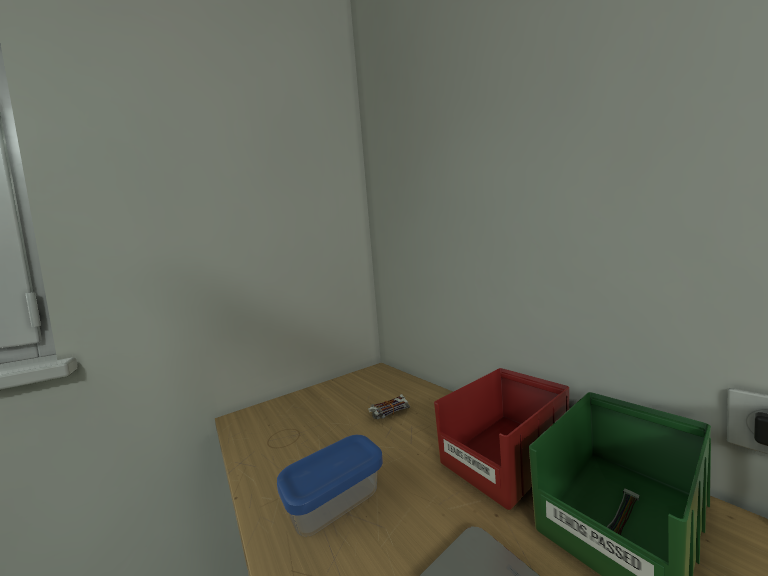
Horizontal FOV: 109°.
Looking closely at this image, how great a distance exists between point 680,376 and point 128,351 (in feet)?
3.810

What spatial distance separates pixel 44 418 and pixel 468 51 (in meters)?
1.317

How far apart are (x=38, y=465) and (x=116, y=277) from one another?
17.36 inches

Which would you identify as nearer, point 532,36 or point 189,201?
point 532,36

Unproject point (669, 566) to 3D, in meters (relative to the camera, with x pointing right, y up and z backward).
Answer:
(0.288, -0.281, -0.275)

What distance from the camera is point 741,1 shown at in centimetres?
36.2

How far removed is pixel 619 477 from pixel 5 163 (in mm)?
1398

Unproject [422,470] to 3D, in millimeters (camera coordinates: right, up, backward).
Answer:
(73, -348, -520)

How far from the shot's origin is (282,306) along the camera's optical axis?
91.8 centimetres

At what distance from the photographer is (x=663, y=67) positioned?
1.392 feet

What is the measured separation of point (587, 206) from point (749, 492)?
496mm

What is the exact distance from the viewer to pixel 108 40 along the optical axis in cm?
66.5

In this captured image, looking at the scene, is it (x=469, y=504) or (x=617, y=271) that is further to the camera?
(x=617, y=271)

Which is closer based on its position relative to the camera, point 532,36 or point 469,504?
point 469,504

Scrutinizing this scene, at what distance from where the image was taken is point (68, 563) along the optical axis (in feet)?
2.097

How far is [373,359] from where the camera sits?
3.742ft

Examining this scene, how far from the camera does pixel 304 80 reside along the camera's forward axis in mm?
951

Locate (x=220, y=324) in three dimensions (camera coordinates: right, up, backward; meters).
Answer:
(-0.486, -0.109, -0.813)

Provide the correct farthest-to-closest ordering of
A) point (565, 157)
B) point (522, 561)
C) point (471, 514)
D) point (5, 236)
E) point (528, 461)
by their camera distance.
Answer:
point (5, 236)
point (565, 157)
point (528, 461)
point (471, 514)
point (522, 561)

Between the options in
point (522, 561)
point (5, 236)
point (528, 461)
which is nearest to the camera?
point (522, 561)

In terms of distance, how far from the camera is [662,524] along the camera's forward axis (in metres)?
0.380

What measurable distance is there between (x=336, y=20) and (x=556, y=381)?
54.70 inches

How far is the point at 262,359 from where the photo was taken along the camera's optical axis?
0.884 m
